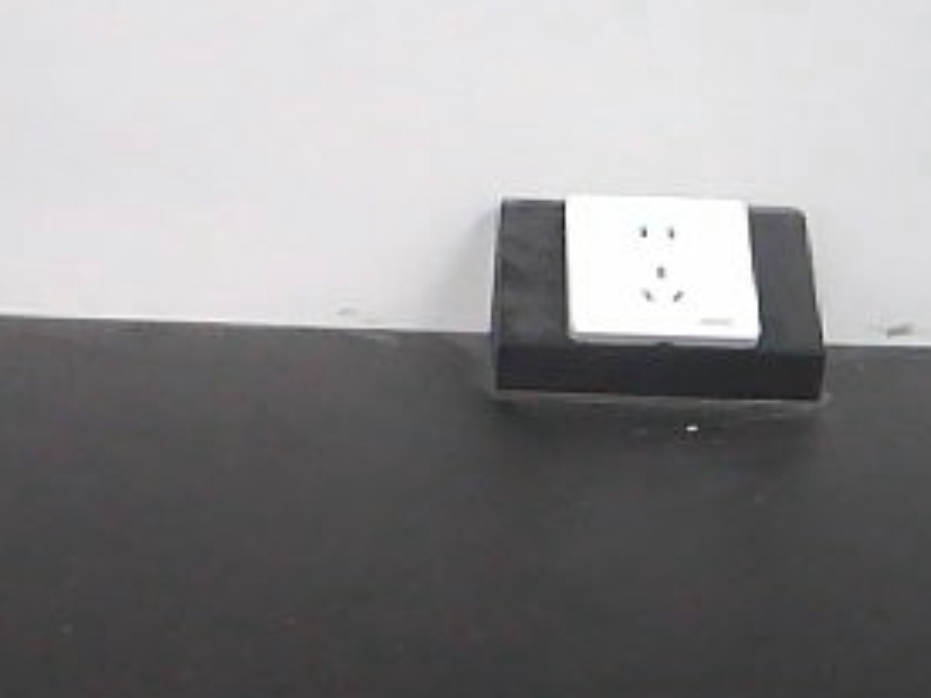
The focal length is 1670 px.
Please work out how wide the outlet box at pixel (x=658, y=269) is. I need it in centimeters. Answer in a sentence.
The physical width of the outlet box at pixel (x=658, y=269) comes out to 8.4 centimetres.
From this vantage point, how far off is the outlet box at pixel (x=658, y=269)? I need it in centimeters. Answer in a sentence.
The camera's distance to the outlet box at pixel (x=658, y=269) comes out to 76.5 centimetres.
